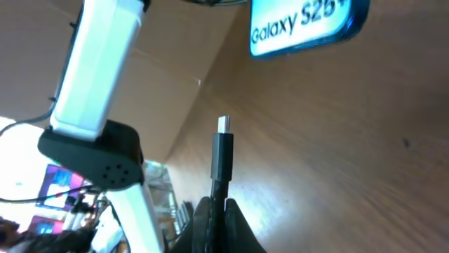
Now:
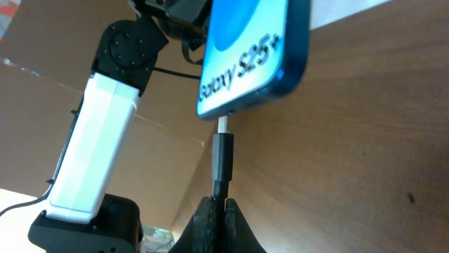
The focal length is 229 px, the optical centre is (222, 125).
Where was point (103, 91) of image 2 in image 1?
[105, 5]
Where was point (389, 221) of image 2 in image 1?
[379, 162]
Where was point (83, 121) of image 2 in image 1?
[83, 39]
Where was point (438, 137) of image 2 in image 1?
out of view
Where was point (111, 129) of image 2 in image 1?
[114, 51]
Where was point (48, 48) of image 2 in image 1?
out of view
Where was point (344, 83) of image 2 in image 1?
hidden
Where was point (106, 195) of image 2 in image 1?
[108, 120]
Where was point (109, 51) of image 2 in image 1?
moved
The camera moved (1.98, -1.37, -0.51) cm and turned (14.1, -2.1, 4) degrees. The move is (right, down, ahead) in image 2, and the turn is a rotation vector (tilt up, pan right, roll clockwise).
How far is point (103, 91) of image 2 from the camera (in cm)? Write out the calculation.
Match in image 1: (105, 5)
Lens distortion: small
Without the rotation = (105, 5) rotated by (-14.1, 2.1, -4) degrees = (119, 78)
Shift in x = 119 - 103 = 16 px
Pixels from centre = 119 - 222 = -103 px
Depth = (focal length · move right - pixels from centre · move ahead) / shift = (229 · 1.98 - (-103) · (-0.51)) / 16 = (453.42 - 52.53) / 16 = 400.89 / 16 = 25.1 cm
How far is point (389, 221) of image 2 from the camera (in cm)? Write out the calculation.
Match in image 1: (379, 162)
Lens distortion: small
Without the rotation = (379, 162) rotated by (-14.1, 2.1, -4) degrees = (408, 213)
Shift in x = 408 - 389 = 19 px
Pixels from centre = 408 - 222 = 186 px
Depth = (focal length · move right - pixels from centre · move ahead) / shift = (229 · 1.98 - 186 · (-0.51)) / 19 = (453.42 - (-94.86)) / 19 = 548.28 / 19 = 28.9 cm
